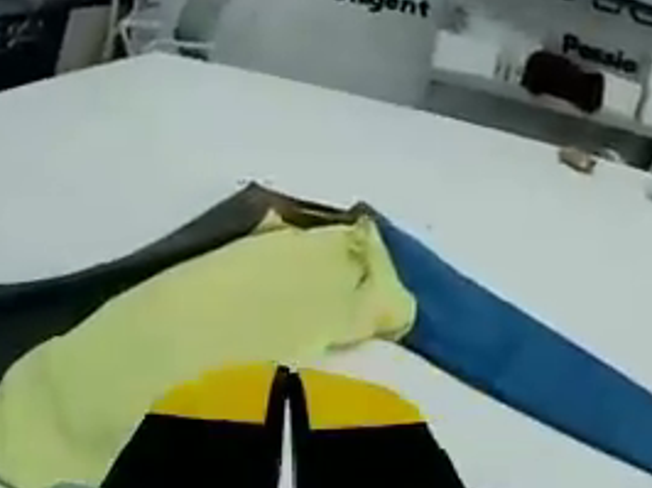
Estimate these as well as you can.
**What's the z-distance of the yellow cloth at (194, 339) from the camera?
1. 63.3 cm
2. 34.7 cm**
2

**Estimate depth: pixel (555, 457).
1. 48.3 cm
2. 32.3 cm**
2

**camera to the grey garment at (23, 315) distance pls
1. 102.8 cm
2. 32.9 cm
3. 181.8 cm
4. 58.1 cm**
2

